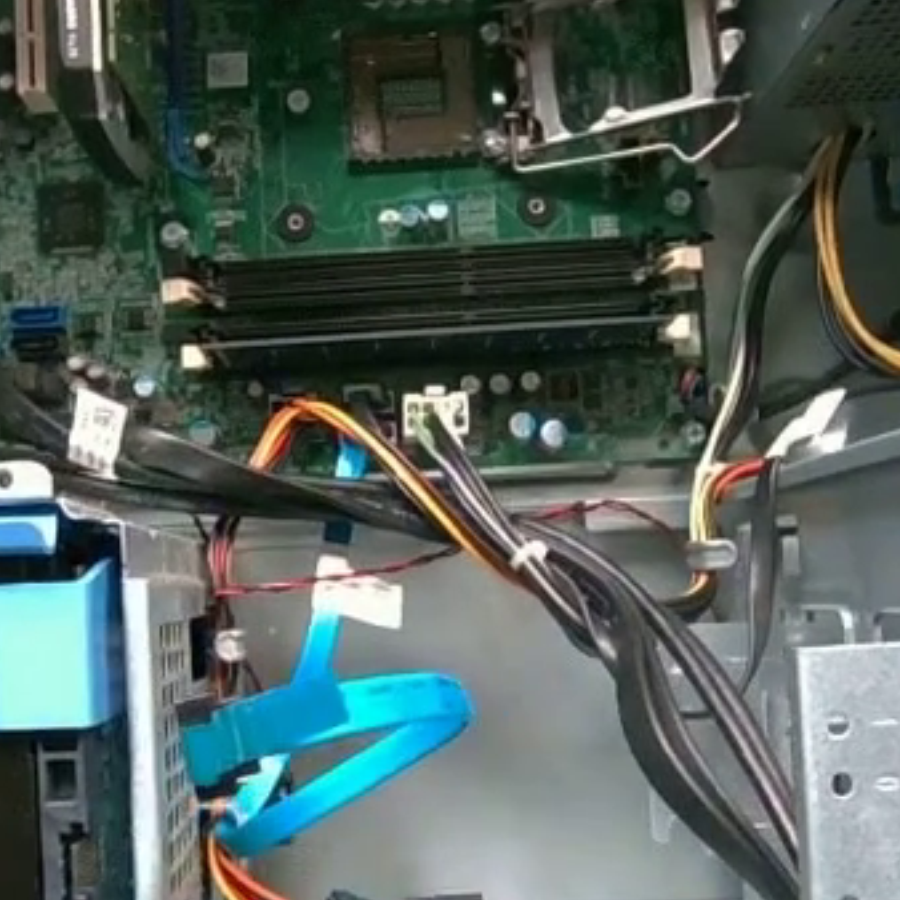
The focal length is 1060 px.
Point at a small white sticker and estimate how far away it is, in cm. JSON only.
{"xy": [371, 600], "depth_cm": 28.2}
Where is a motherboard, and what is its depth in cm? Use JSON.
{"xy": [230, 179], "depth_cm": 33.1}
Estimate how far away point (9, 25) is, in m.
0.329
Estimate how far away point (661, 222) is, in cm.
32.3
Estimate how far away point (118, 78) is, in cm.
27.5
